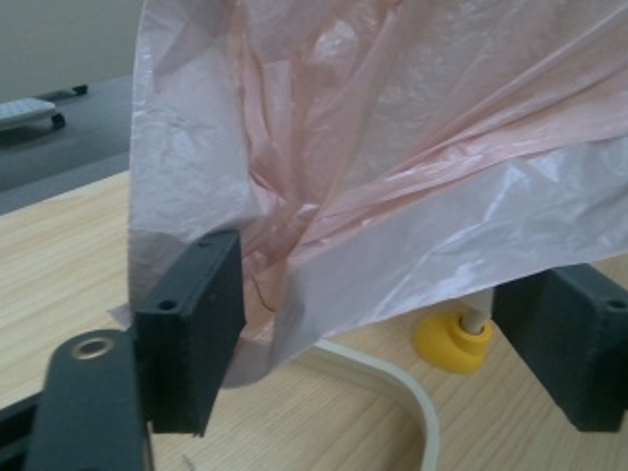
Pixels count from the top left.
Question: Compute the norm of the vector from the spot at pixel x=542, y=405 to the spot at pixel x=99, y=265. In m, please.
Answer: 0.326 m.

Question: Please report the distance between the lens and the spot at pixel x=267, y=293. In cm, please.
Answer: 10.7 cm.

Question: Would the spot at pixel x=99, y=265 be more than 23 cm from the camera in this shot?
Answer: Yes.

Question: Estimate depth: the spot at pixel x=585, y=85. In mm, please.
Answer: 94 mm.

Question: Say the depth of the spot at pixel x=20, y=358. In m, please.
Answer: 0.272 m.

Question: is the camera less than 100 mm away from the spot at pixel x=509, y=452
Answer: No.

